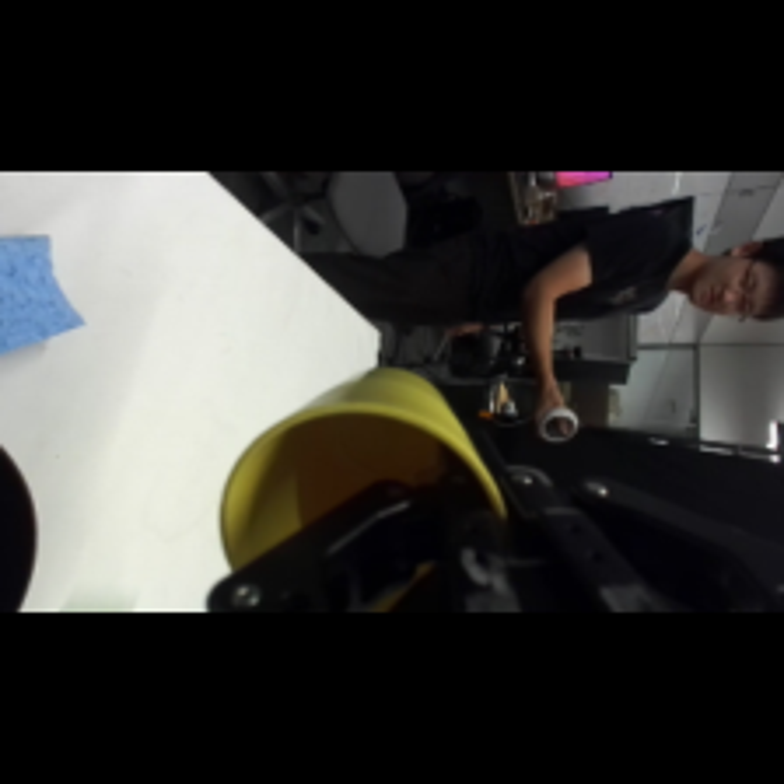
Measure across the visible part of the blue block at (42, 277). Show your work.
Actual size: about 6.0 cm
Opposite edges: (42, 236), (42, 341)
Size in pixels = 341 - 236 = 105 px
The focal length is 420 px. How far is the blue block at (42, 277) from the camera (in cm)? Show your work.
Distance from the camera = focal length * actual size / size in pixels = 420 * 6.0 / 105 = 24.0 cm
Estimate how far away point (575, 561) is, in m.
0.082
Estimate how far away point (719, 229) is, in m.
2.659
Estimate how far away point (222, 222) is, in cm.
40.7
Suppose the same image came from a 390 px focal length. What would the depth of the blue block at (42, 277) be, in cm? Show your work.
Distance from the camera = focal length * actual size / size in pixels = 390 * 6.0 / 105 = 22.3 cm
